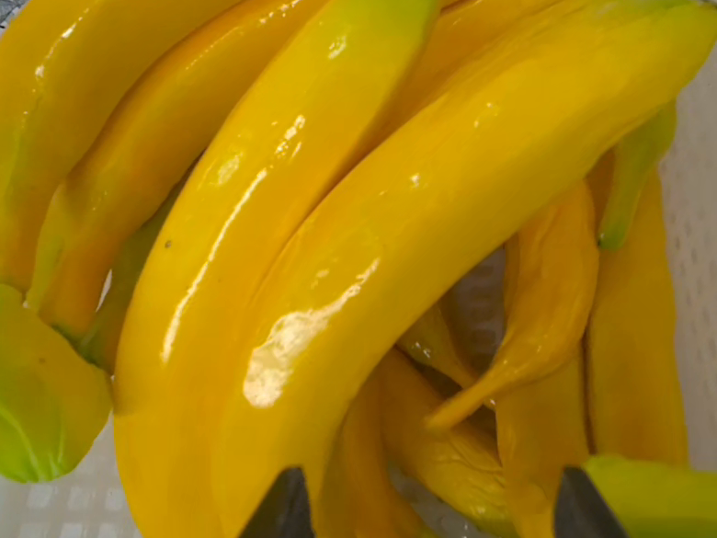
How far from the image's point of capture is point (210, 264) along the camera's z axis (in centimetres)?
15.2

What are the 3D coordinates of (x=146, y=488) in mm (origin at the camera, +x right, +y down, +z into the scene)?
(-52, 50, 176)

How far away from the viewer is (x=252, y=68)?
18.8 centimetres

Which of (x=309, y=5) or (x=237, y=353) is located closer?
(x=237, y=353)

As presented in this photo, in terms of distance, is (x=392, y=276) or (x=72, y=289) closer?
(x=392, y=276)

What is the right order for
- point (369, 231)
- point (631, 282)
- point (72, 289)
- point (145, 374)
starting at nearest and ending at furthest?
point (369, 231), point (145, 374), point (72, 289), point (631, 282)

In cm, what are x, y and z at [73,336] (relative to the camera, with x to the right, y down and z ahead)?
(-7.7, 1.5, 18.8)

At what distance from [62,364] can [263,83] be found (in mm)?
85

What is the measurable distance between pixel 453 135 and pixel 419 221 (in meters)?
0.020

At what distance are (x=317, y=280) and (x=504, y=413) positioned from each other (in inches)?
3.59

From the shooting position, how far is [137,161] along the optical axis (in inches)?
7.50

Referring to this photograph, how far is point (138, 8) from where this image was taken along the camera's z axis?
176 millimetres

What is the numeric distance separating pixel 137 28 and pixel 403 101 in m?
0.081

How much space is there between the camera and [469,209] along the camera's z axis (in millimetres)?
137

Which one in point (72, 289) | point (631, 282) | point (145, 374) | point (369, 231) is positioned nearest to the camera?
point (369, 231)

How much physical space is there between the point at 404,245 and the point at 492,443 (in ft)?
0.340

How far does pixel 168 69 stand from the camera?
18.6cm

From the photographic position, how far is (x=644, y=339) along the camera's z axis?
207 millimetres

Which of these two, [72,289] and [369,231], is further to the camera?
[72,289]

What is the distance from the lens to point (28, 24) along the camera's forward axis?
17.8 cm

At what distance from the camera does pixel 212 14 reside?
0.182 meters

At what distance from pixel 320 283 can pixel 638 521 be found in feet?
0.252

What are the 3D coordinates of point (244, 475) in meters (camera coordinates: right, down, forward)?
(-0.025, 0.043, 0.159)
